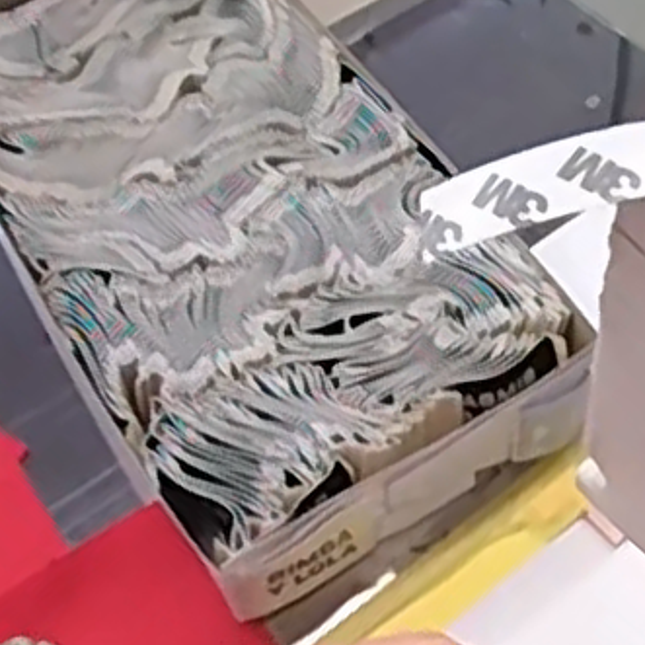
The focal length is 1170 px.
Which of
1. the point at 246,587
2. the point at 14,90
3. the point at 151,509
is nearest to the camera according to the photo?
the point at 246,587

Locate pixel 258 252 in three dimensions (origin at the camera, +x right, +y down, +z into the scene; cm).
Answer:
(-2.5, -2.8, 46.0)

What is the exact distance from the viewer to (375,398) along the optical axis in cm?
41.8

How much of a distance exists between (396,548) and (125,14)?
28.1 cm

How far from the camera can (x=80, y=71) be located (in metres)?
0.528

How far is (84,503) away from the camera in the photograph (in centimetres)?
44.5

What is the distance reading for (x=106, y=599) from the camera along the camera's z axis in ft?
1.350

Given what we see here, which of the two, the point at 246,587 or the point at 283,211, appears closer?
the point at 246,587

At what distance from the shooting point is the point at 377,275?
449 millimetres

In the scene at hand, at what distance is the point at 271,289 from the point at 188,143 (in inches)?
3.44

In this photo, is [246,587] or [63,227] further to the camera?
[63,227]

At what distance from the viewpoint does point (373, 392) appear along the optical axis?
16.47 inches

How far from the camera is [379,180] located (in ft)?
1.558

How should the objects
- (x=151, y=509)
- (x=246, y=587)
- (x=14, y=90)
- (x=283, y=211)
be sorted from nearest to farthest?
(x=246, y=587), (x=151, y=509), (x=283, y=211), (x=14, y=90)

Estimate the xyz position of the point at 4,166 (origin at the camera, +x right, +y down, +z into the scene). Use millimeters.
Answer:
(-132, -65, 497)

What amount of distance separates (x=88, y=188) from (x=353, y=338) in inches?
5.32

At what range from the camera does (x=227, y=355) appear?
0.432 meters

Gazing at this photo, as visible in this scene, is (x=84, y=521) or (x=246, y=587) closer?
(x=246, y=587)

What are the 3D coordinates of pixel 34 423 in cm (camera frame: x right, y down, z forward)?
(-11.0, 3.8, 46.8)

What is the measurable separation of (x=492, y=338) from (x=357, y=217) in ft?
0.261

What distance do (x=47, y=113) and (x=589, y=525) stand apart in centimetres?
28.5

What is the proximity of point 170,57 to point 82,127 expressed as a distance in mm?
53

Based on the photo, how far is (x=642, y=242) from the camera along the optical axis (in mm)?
207
